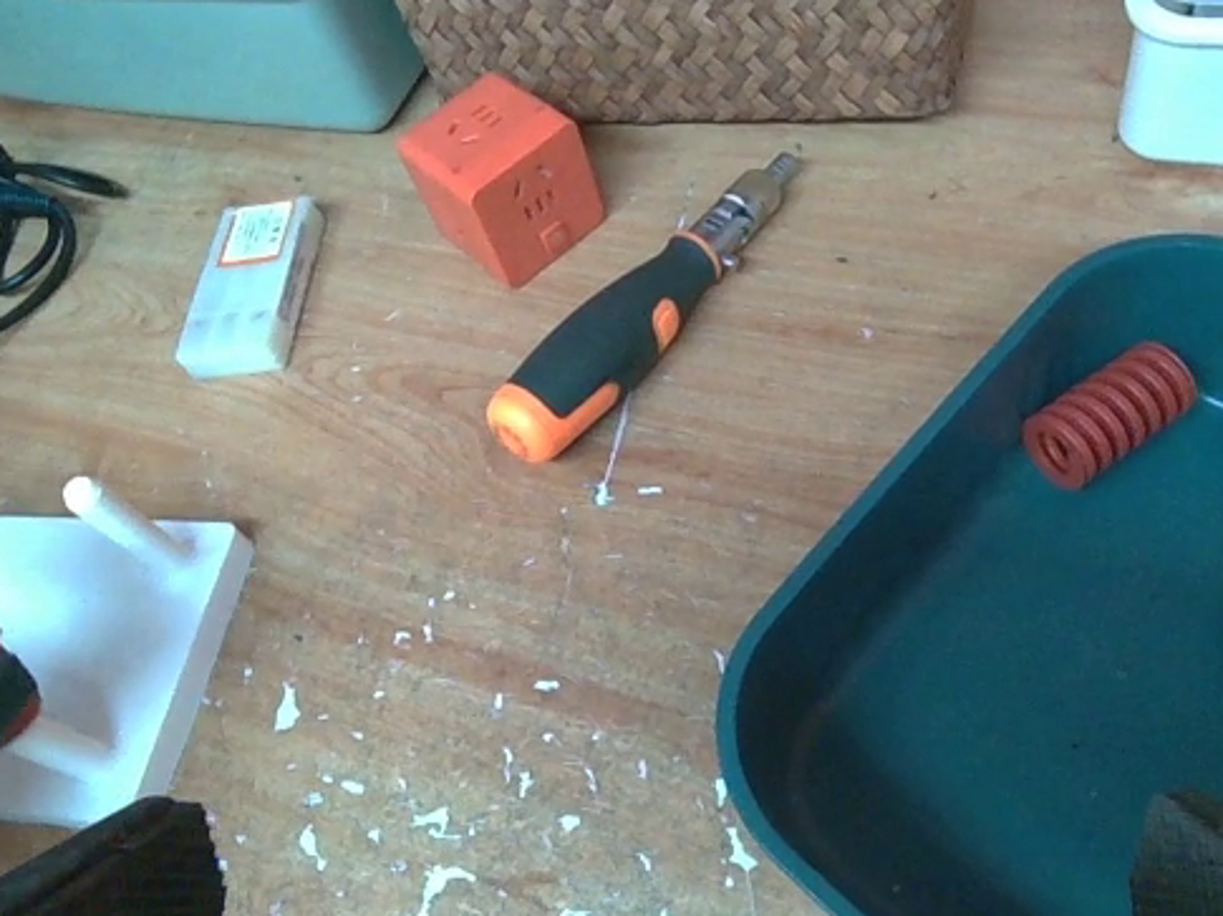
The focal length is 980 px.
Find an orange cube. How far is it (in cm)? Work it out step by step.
Location: (503, 175)
Edges: (447, 102), (567, 251)
Apparent size = √((567 - 447)² + (251 - 102)²) = 191 px
Real size ≈ 8.2 cm
Depth = focal length · real size / apparent size = 980 · 8.2 / 191 = 42.1 cm
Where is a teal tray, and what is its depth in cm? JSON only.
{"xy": [838, 672], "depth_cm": 32.2}
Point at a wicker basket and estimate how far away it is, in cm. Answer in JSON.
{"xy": [699, 16], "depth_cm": 42.2}
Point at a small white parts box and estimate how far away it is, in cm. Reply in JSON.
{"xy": [250, 286], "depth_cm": 45.9}
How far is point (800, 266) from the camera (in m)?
0.43
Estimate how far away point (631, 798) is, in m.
0.32
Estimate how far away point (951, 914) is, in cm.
28.5
